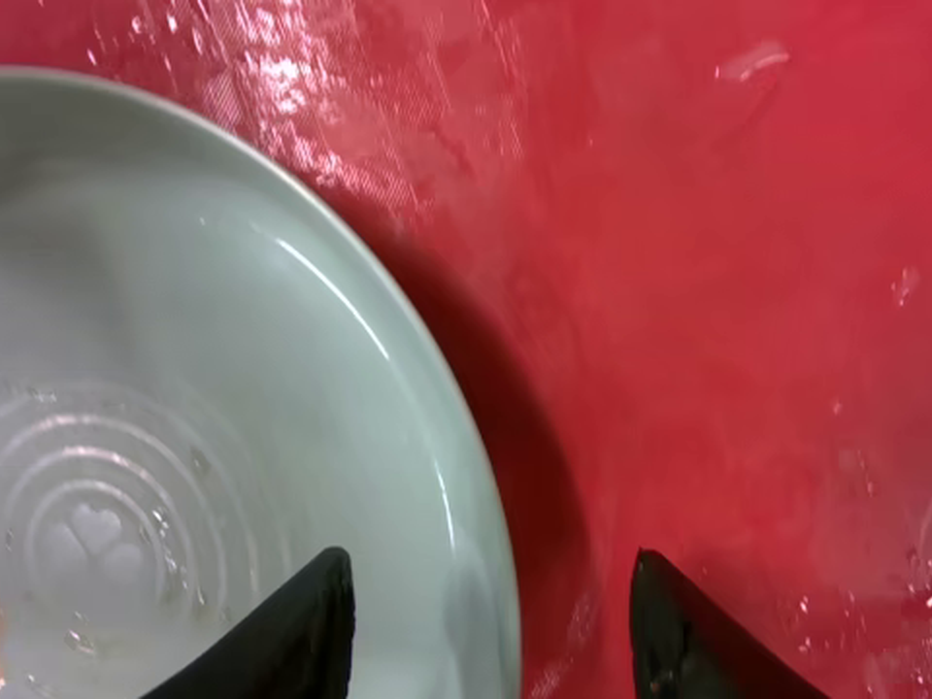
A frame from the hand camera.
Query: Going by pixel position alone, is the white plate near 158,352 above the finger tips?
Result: Yes.
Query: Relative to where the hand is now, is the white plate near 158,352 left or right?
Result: Left.
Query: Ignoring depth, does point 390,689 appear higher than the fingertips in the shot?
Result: No.
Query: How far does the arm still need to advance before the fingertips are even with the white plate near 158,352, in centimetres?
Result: Roughly 3.6 cm.
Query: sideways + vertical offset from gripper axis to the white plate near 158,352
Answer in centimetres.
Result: Left 6.4 cm / up 2.0 cm.
